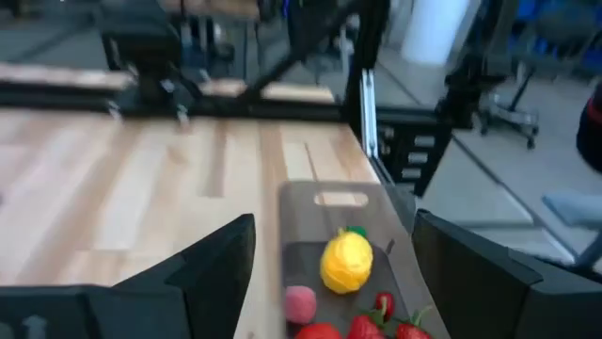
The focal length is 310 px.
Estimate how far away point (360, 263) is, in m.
0.278
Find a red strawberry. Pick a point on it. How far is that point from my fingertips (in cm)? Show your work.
Where the fingertips would meet: at (332, 225), depth: about 11.0 cm
Red strawberry: at (386, 300), depth: about 27.2 cm
Forward = object depth - fingertip depth = 27.2 - 11.0 = 16.2 cm
Right of the fingertips: about 6.3 cm
Down from the fingertips: about 9.6 cm
Distance = sqrt(forward^2 + right^2 + down^2) = sqrt(16.2^2 + 6.3^2 + 9.6^2) = 19.9 cm
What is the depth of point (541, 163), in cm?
270.8
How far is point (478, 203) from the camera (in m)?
2.061
